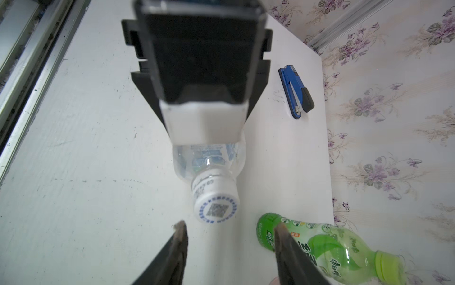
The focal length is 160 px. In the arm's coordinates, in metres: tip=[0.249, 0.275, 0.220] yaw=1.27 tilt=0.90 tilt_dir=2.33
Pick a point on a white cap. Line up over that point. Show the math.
White cap: pixel (216, 208)
Spot straight below the gripper: (163, 206)
Error right in the image ≈ -0.007 m (measured in the arm's xy plane; from this camera angle, the point appears right of the landing spot)
Error up in the image ≈ 0.012 m
Image right, in the arm's axes = (cos(yaw), sin(yaw)) = (cos(1.27), sin(1.27)) = (0.296, 0.955)
Image up, in the arm's axes = (-sin(yaw), cos(yaw)) = (-0.955, 0.296)
Move = error right × image right + error up × image up = -0.007 × (0.296, 0.955) + 0.012 × (-0.955, 0.296) = (-0.014, -0.003) m
New position = tip + move = (0.249, 0.275) + (-0.014, -0.003) = (0.235, 0.272) m
Distance to move = √((-0.014)² + (-0.003)²) = 0.014 m
Lined up already (within 0.02 m)? 0.014 < 0.02, so yes
